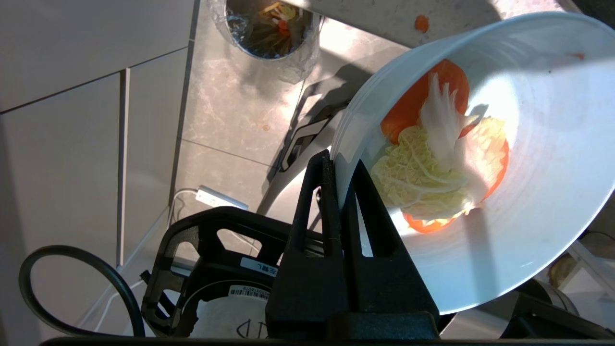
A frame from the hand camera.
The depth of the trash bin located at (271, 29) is 744 millimeters.
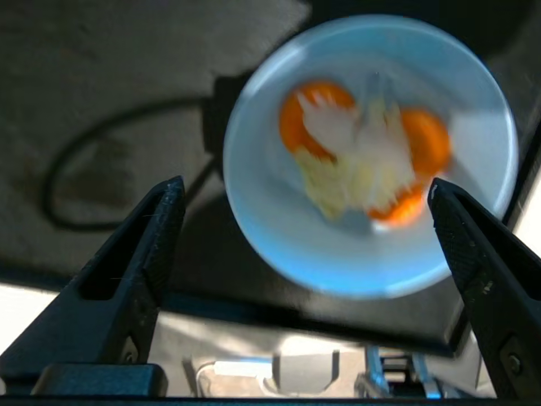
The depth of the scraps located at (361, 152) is 182 millimeters.
